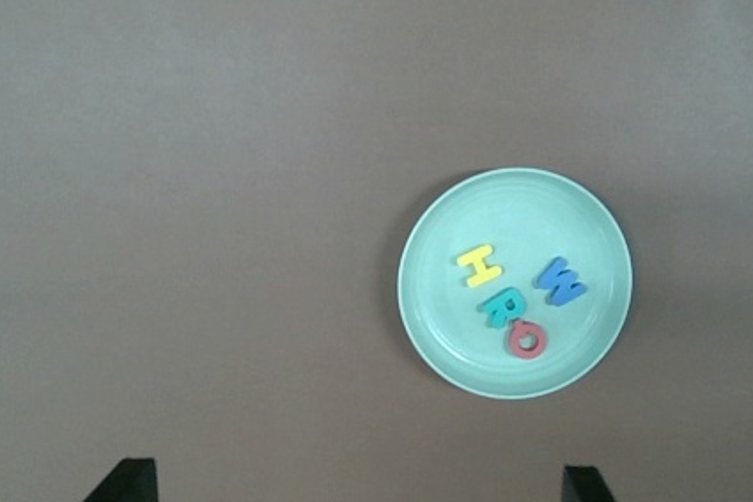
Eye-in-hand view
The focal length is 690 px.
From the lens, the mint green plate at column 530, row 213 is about 59.6 centimetres away.
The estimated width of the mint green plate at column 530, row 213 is 19.8 centimetres.
